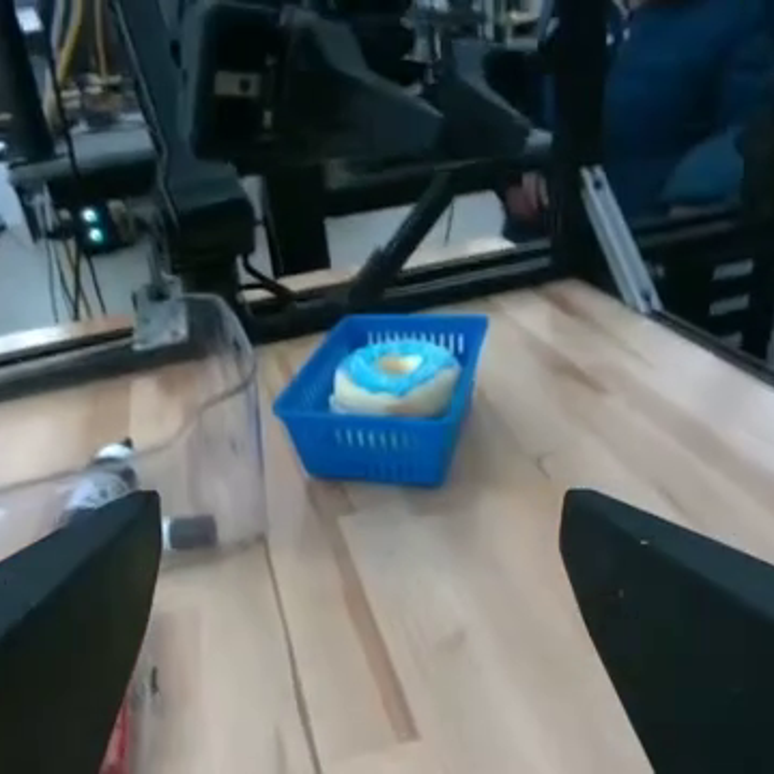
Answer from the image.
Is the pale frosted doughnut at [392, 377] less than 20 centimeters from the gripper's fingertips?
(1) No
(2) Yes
(1) No
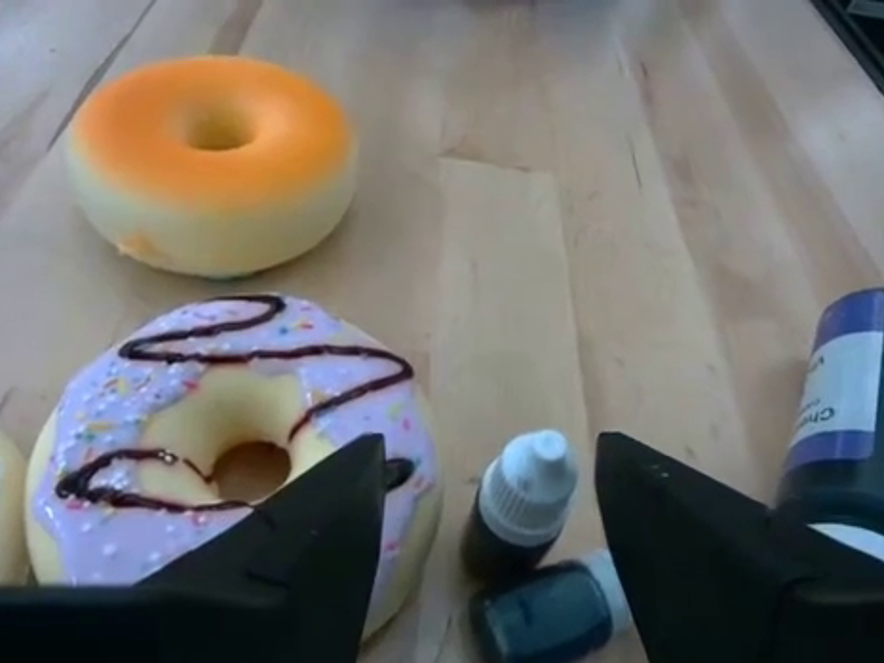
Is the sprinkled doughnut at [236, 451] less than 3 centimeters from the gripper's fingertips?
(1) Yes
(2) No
(2) No
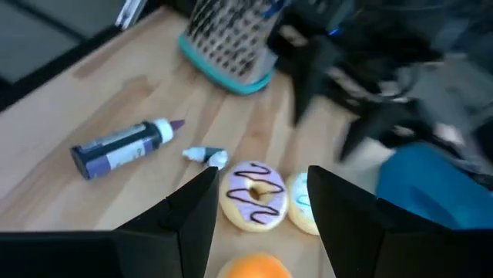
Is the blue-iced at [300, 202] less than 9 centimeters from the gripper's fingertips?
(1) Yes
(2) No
(2) No
